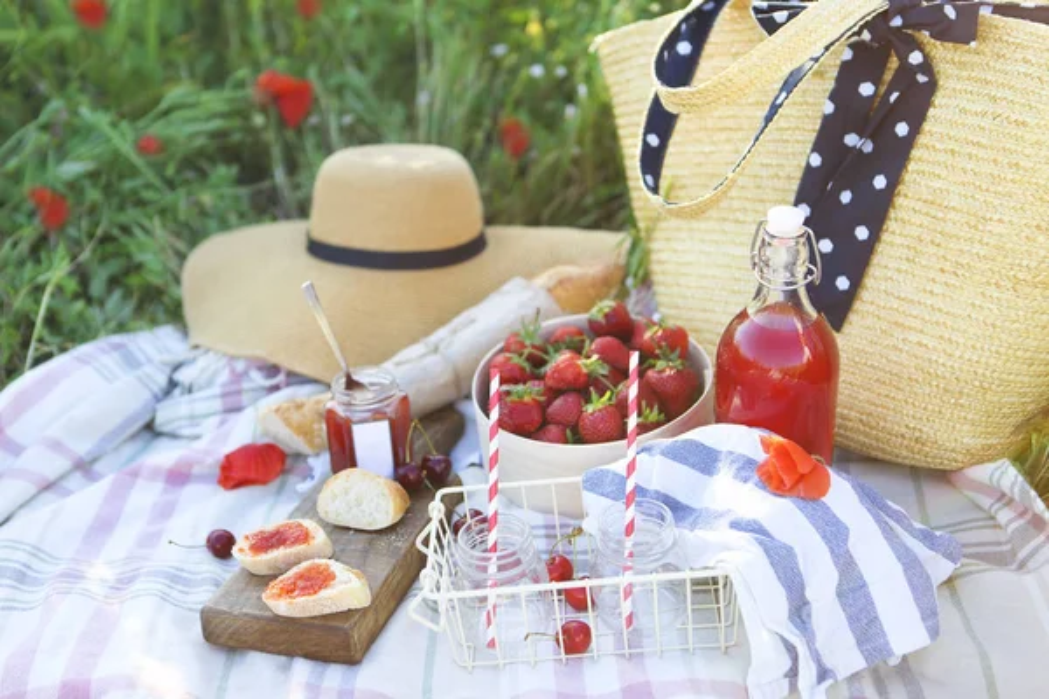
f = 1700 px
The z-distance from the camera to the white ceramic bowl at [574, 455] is 1.33 m.
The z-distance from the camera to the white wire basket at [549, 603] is 1.27 m.
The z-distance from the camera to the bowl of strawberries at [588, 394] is 1.37 m.
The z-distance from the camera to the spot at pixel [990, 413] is 1.36 m.
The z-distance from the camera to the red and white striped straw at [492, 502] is 1.19 m.
